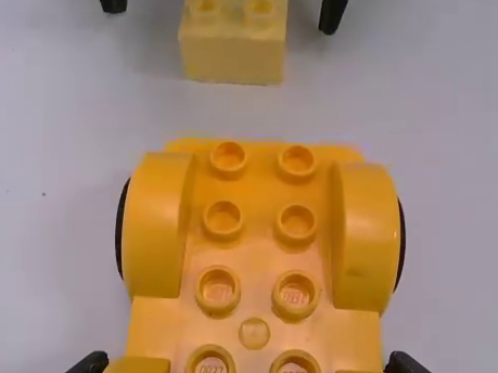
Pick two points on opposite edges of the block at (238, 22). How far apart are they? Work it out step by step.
Real size ≈ 3.2 cm
Edge pixels: (181, 19), (287, 25)
Size in pixels = sqrt((287 - 181)^2 + (25 - 19)^2) = 106 px
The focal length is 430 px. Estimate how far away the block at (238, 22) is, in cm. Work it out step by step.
Depth = focal length * real size / size in pixels = 430 * 3.2 / 106 = 13.0 cm
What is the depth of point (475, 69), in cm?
14.1
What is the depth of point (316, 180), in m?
0.097
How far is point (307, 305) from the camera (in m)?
0.083
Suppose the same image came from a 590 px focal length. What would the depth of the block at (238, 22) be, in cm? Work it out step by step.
Depth = focal length * real size / size in pixels = 590 * 3.2 / 106 = 17.8 cm
